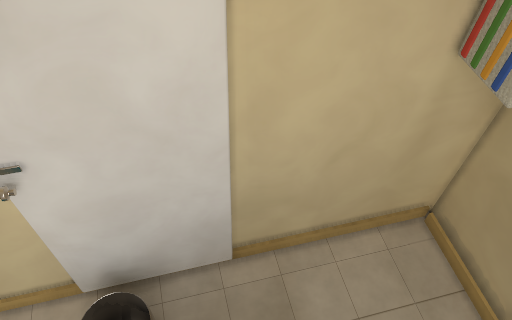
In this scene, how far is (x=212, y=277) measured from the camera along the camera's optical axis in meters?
2.201

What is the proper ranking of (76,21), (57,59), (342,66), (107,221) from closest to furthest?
(76,21), (57,59), (342,66), (107,221)

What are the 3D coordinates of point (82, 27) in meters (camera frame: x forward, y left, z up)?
(1.003, 0.426, 0.325)

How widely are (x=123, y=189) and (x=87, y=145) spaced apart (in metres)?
0.270

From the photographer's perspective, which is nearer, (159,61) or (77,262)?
(159,61)

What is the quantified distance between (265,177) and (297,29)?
0.735 m

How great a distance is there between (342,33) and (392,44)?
20.9 centimetres

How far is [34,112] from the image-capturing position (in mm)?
1158

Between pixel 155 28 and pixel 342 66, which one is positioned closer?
pixel 155 28

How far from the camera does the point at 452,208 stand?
231.1cm

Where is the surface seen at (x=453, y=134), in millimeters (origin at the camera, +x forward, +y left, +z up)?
(1918, -927, 120)

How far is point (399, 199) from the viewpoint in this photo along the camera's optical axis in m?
2.297

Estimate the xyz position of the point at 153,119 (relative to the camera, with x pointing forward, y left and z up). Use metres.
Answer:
(1.292, 0.324, 0.128)

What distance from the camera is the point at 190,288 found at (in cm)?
215.8

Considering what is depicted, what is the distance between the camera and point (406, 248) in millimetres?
2349

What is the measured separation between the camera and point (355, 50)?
1361mm

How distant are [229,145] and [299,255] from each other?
1059mm

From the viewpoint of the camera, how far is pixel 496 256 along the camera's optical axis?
2.040m

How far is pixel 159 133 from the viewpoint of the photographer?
134.6 centimetres

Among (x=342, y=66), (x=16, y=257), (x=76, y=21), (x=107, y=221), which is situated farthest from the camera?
(x=16, y=257)

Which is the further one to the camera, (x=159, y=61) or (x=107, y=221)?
(x=107, y=221)

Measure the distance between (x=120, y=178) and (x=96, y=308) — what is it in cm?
67.6

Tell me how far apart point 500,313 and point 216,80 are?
1906mm
